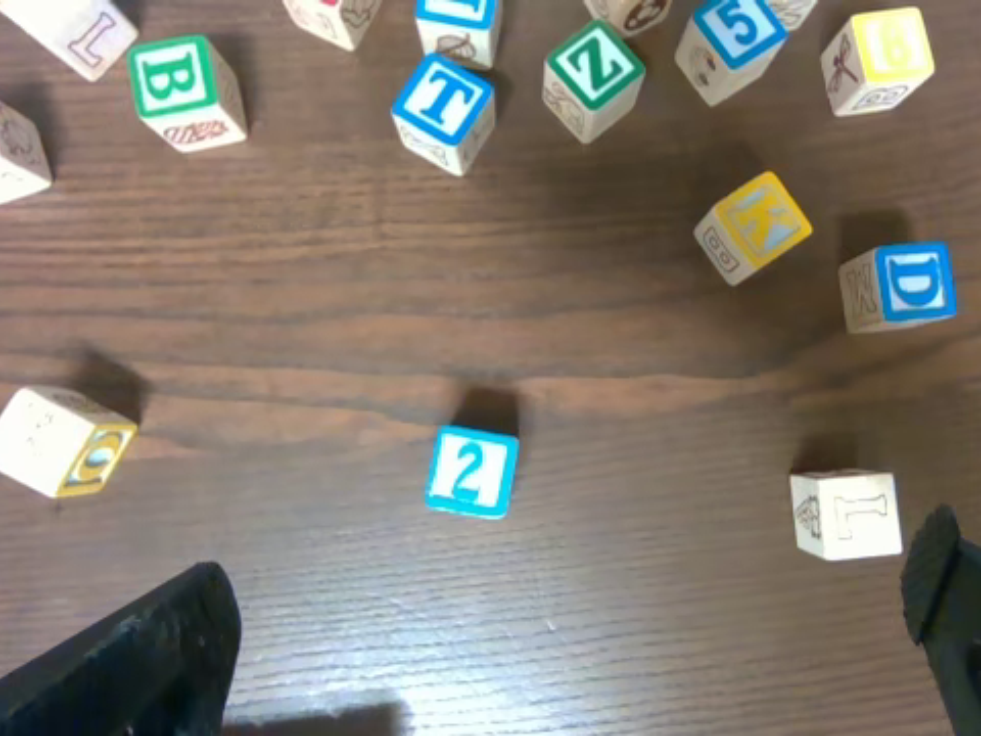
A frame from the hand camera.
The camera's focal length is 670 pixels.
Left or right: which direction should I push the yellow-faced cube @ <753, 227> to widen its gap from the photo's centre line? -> right
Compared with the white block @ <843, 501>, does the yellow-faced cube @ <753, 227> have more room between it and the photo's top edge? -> no
